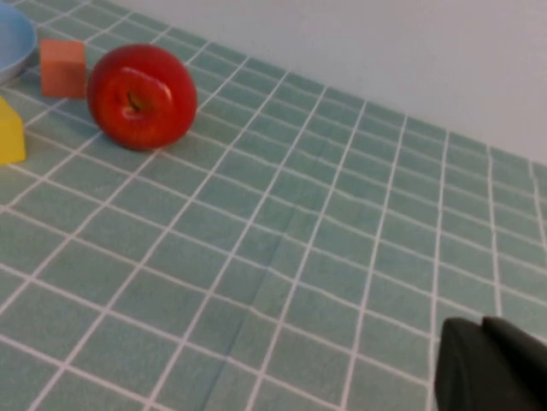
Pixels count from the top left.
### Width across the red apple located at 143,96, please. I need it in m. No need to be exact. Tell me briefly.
Side to side, the width of the red apple located at 143,96 is about 0.08 meters.

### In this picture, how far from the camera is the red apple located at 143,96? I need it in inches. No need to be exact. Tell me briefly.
The distance from the camera to the red apple located at 143,96 is 15 inches.

